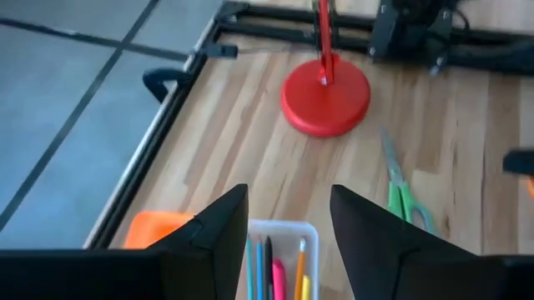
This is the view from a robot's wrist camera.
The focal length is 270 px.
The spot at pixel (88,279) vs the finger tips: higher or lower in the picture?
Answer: lower
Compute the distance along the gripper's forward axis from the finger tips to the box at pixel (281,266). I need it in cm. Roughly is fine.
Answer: 19
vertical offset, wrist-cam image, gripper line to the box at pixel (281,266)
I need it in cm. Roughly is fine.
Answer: down by 21
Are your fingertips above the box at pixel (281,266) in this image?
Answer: yes
